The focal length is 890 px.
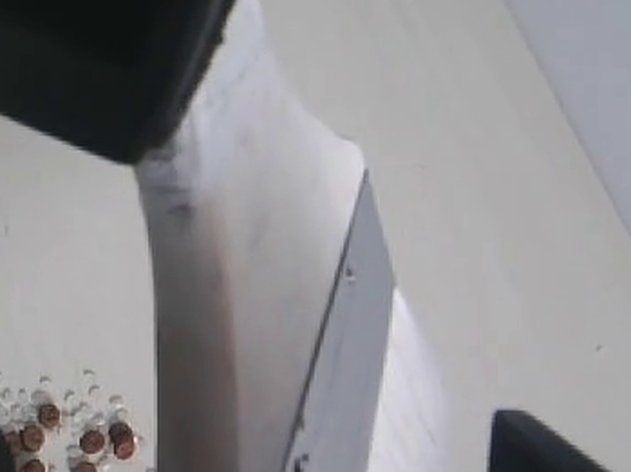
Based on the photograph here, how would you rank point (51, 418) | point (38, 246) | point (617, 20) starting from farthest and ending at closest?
point (617, 20), point (38, 246), point (51, 418)

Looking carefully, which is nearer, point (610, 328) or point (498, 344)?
point (498, 344)

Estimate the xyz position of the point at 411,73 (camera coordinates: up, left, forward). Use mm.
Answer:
(88, -51, 487)

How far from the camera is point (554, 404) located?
42.6cm

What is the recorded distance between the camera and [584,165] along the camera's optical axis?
53.5 cm

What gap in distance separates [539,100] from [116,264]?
310 millimetres

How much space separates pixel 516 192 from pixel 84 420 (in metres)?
0.28

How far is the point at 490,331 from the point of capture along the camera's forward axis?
42.6cm

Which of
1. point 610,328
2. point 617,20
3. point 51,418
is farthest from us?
point 617,20

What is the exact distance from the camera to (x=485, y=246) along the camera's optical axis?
45.3cm

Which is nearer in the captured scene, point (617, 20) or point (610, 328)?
point (610, 328)

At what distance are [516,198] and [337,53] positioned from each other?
4.82 inches

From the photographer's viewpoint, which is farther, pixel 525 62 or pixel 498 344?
pixel 525 62

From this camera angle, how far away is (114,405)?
0.30m

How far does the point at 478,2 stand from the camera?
1.825 ft

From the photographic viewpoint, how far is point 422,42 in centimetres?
50.5

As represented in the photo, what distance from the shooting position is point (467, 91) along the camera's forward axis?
1.662 feet

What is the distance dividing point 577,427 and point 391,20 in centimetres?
23.3

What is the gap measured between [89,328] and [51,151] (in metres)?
0.07

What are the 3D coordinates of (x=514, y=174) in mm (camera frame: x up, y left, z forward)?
(33, -107, 494)

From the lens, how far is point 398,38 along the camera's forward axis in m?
0.49

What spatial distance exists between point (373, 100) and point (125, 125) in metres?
0.38

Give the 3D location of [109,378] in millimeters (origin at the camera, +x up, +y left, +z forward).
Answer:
(-50, 72, 306)
